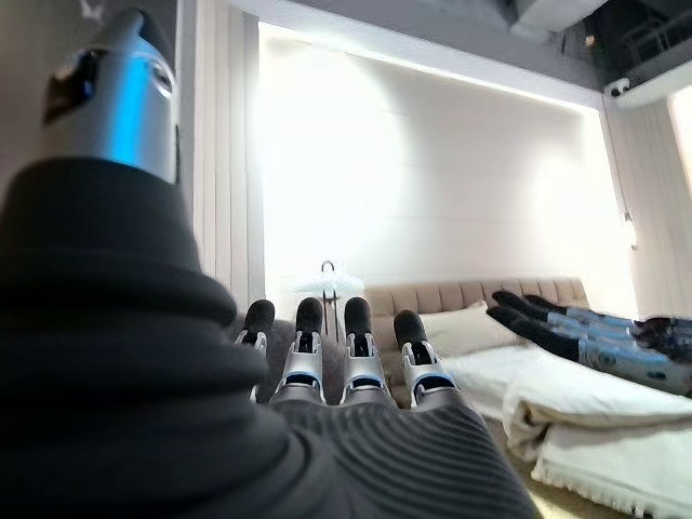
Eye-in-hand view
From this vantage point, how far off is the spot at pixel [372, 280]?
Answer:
approximately 2.01 metres
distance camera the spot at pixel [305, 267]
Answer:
approximately 1.87 metres
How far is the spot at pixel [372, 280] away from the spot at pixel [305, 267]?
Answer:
approximately 0.43 metres
